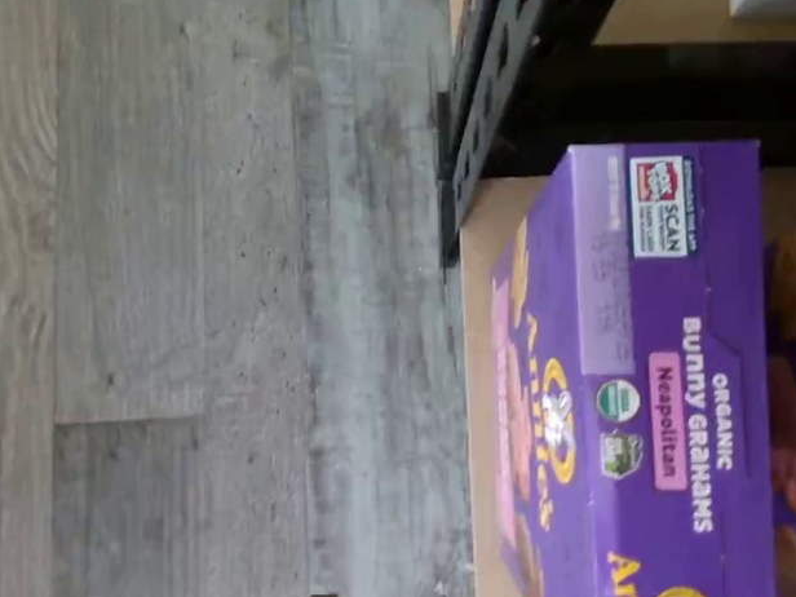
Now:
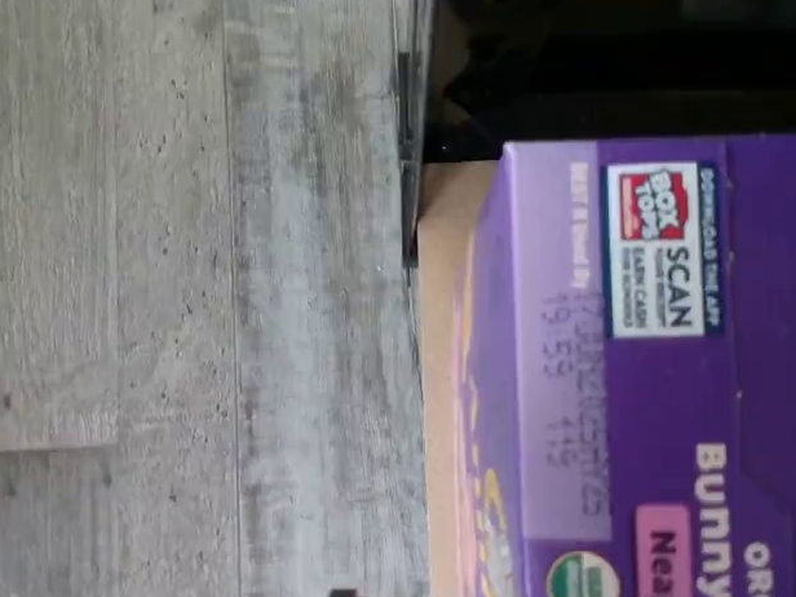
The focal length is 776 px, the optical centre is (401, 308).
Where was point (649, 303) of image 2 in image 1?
[655, 237]
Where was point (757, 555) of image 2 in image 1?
[720, 380]
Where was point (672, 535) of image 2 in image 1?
[670, 369]
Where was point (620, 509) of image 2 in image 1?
[640, 356]
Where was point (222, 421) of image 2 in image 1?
[291, 396]
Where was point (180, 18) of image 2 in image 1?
[255, 64]
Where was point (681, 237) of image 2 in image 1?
[673, 199]
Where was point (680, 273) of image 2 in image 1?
[673, 220]
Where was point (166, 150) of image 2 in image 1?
[244, 172]
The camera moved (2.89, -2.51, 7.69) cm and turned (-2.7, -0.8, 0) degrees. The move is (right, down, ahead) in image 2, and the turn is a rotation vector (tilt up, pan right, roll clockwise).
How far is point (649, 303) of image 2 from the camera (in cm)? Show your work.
Match in image 1: (655, 237)
Lens distortion: small
Without the rotation = (655, 237) rotated by (2.7, 0.8, 0) degrees = (668, 200)
Parallax in y = 200 - 303 = -103 px
Pixels from centre = 200 - 308 = -108 px
Depth = (focal length * move down - pixels from centre * move ahead) / parallax = (776 * (-2.51) - (-108) * 7.69) / (-103) = (-1947.76 - (-830.52)) / (-103) = -1117.24 / (-103) = 10.8 cm
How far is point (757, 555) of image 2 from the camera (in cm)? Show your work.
Match in image 1: (720, 380)
Lens distortion: small
Without the rotation = (720, 380) rotated by (2.7, 0.8, 0) degrees = (732, 344)
Parallax in y = 344 - 555 = -211 px
Pixels from centre = 344 - 308 = 36 px
Depth = (focal length * move down - pixels from centre * move ahead) / parallax = (776 * (-2.51) - 36 * 7.69) / (-211) = (-1947.76 - 276.84) / (-211) = -2224.6 / (-211) = 10.5 cm
